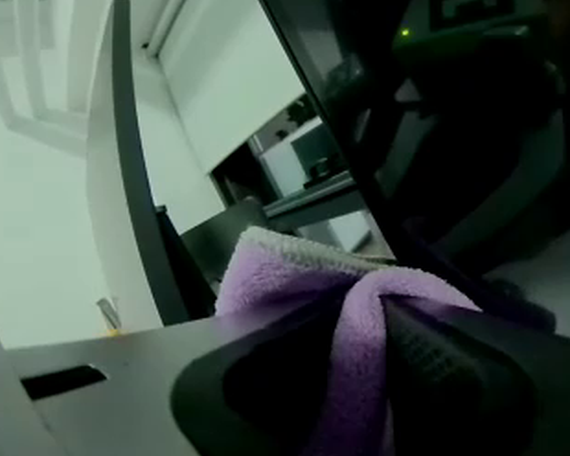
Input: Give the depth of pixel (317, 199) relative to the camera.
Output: 843 mm from the camera.
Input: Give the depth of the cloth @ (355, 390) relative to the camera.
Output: 107 mm from the camera.
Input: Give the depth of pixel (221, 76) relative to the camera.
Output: 812 mm from the camera.
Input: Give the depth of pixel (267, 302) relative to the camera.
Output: 111 mm from the camera.
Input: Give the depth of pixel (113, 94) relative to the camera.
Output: 171 mm from the camera.
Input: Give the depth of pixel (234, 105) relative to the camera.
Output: 824 mm from the camera.
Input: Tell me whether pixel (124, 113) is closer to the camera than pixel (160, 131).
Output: Yes.
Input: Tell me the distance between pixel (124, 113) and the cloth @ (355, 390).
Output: It's about 206 mm.
